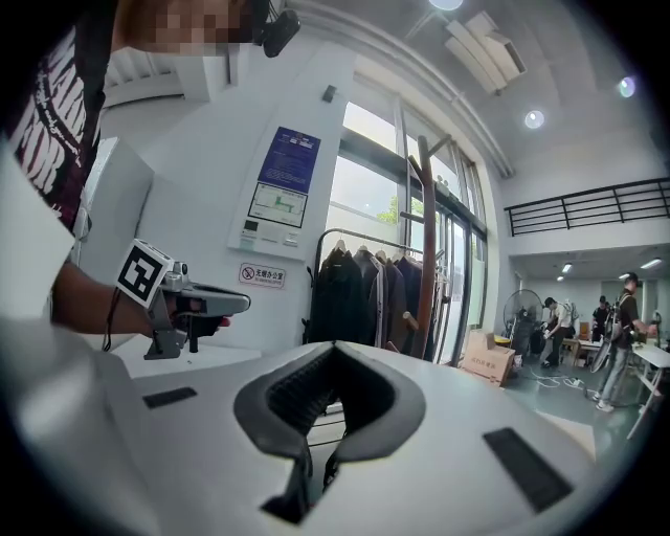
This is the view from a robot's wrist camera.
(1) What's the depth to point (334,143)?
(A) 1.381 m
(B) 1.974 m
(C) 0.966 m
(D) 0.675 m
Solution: C
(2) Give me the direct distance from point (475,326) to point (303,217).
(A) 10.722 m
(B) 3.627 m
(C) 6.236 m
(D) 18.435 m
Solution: B
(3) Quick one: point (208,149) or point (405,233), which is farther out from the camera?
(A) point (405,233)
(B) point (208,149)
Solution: A
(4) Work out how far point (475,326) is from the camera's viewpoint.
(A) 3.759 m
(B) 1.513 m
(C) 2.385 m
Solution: C
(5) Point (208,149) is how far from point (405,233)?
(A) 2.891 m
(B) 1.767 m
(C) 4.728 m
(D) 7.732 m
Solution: B
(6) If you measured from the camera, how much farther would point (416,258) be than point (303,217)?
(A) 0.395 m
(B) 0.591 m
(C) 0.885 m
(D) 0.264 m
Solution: D
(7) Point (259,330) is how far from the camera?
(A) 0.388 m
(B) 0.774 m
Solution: B
